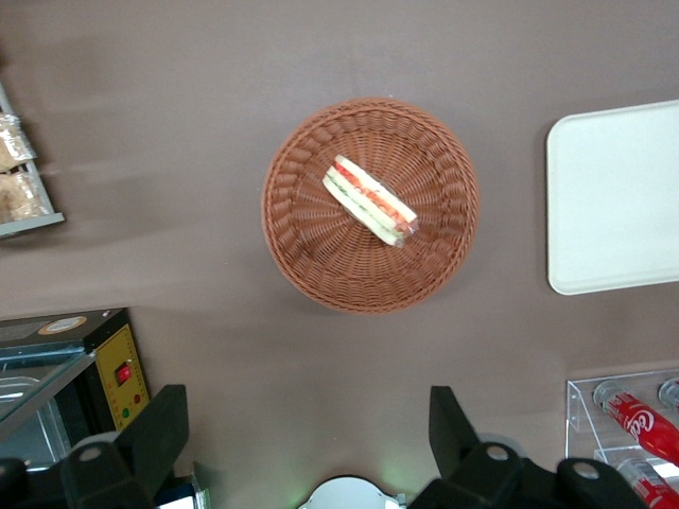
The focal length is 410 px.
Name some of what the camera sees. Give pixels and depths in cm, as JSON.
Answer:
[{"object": "basket", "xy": [308, 255], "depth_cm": 61.2}, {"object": "sandwich", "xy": [368, 200], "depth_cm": 51.0}, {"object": "tray", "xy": [610, 202], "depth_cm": 60.3}]

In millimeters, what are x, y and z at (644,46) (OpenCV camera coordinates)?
(403, -286, 548)

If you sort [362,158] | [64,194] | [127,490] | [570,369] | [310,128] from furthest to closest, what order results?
[570,369]
[64,194]
[362,158]
[310,128]
[127,490]

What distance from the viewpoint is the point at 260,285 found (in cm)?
64.0

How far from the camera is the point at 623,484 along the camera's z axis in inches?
3.63

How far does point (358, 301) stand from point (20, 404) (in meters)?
0.412

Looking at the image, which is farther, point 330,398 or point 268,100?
point 330,398

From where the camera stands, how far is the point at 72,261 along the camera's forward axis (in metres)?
0.631

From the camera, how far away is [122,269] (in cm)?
63.4

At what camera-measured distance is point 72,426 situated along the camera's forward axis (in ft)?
1.793

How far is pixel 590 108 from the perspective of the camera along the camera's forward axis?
56.9 centimetres

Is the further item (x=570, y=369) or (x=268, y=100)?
(x=570, y=369)

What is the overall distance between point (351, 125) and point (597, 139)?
35.1 centimetres

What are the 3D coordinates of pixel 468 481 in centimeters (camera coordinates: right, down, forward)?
(2.8, 5.0, 9.1)

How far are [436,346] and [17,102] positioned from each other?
71.0 cm

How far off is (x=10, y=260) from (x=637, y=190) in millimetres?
949

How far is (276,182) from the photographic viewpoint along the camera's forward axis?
0.548 meters

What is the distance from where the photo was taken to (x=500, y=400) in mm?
691
